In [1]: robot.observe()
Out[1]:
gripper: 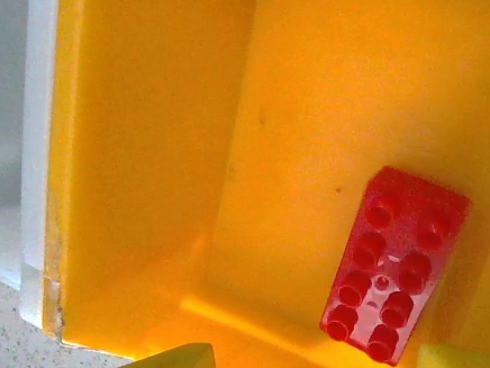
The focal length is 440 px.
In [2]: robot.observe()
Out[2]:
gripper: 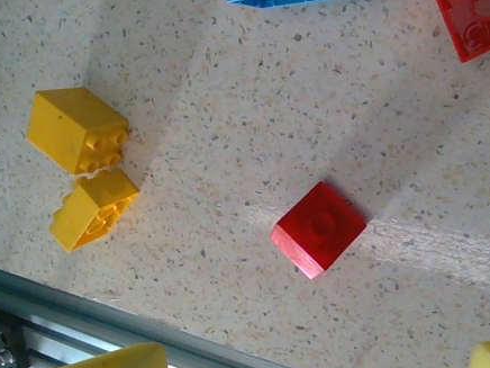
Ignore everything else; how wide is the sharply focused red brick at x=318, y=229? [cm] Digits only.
4.1
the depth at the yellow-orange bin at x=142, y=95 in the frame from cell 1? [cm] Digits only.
12.7
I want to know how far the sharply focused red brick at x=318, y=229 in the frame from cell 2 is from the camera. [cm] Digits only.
20.8
